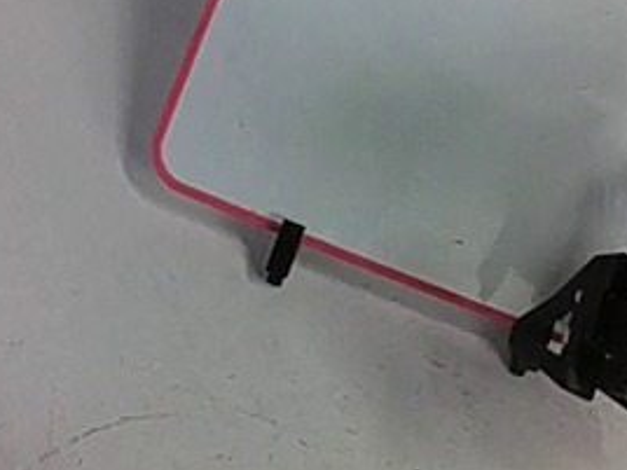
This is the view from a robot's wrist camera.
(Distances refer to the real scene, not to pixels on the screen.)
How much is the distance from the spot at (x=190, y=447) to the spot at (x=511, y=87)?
10.5 in
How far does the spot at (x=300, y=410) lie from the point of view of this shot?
16.6 in
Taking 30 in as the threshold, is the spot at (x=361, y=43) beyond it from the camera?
no
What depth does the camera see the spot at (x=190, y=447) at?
15.3 in
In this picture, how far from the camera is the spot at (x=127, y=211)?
18.8 in
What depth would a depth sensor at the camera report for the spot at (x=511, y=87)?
17.5 in
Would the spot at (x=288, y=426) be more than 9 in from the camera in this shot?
yes
